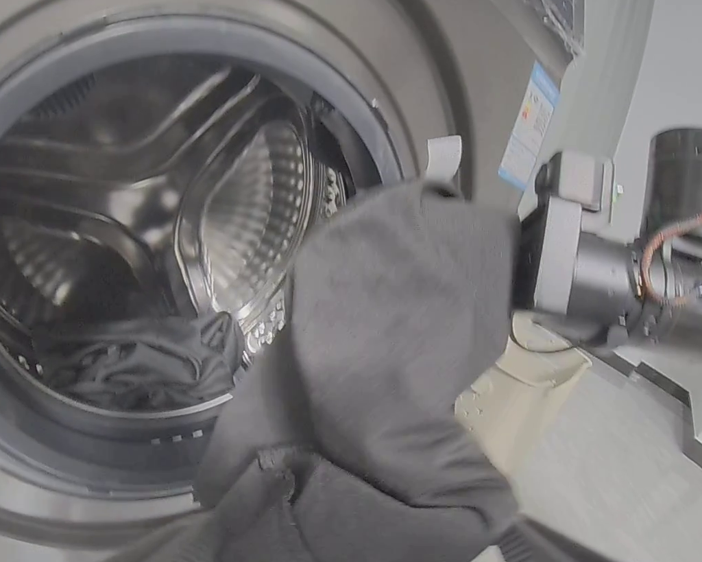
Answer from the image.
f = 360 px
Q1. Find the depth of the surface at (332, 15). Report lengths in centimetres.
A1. ~17.7 centimetres

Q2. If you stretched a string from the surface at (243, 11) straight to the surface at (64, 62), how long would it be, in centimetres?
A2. ~8.4 centimetres

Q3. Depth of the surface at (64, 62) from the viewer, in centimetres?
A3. ~11.0 centimetres

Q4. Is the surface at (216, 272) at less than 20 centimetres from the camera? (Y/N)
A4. N

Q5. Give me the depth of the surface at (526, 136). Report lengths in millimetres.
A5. ~313 millimetres

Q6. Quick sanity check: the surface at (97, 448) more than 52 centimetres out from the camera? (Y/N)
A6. N

